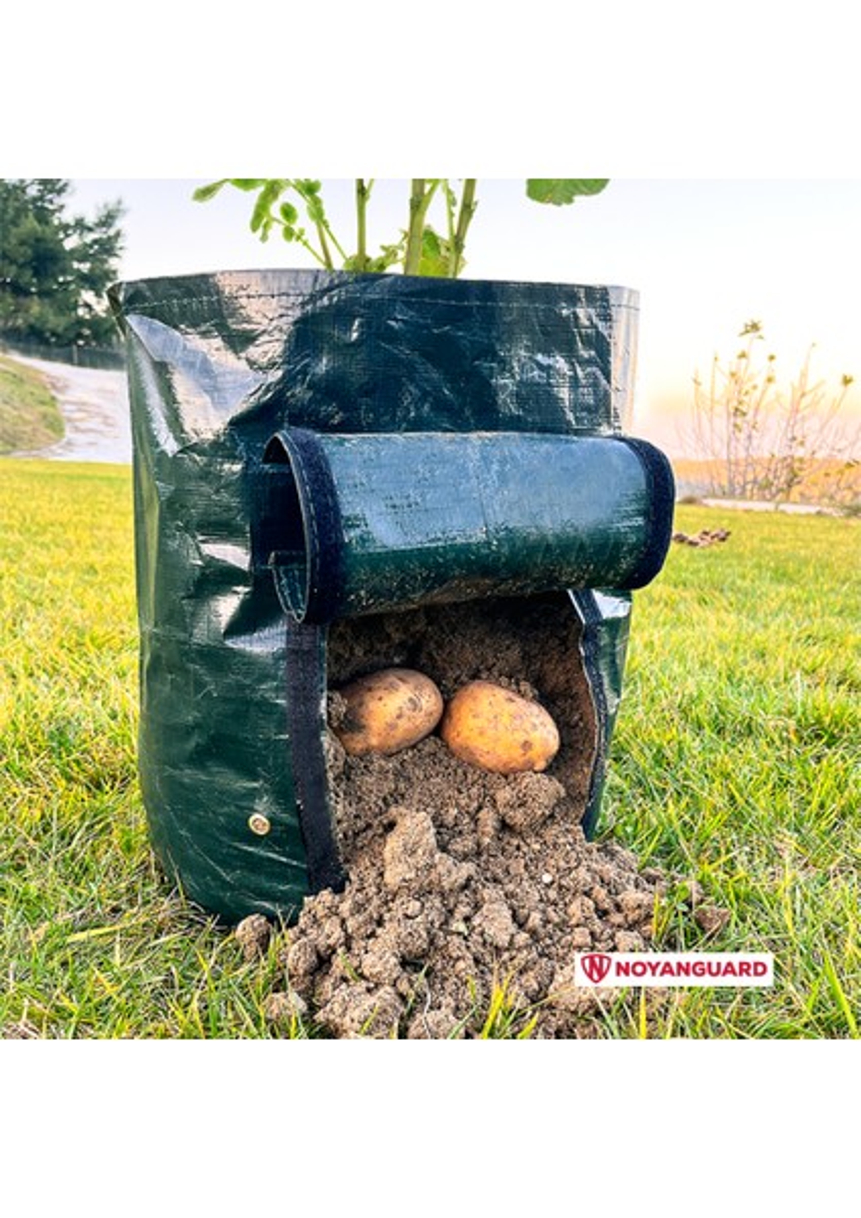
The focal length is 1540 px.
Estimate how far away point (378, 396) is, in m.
0.99
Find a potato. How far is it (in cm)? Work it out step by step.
Position in the image: (498, 729)
Endpoints: (445, 709), (557, 752)
Apparent size = √((557 − 445)² + (752 − 709)²) = 120 px
Physical size ≈ 8.3 cm
Distance = focal length × physical size / apparent size = 1540 × 8.3 / 120 = 106.5 cm
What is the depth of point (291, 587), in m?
0.97
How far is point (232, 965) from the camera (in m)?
1.03
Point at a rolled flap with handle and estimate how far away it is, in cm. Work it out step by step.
Position in the image: (464, 518)
Endpoints: (277, 530), (671, 506)
Apparent size = √((671 − 277)² + (530 − 506)²) = 395 px
Physical size ≈ 24.5 cm
Distance = focal length × physical size / apparent size = 1540 × 24.5 / 395 = 95.5 cm
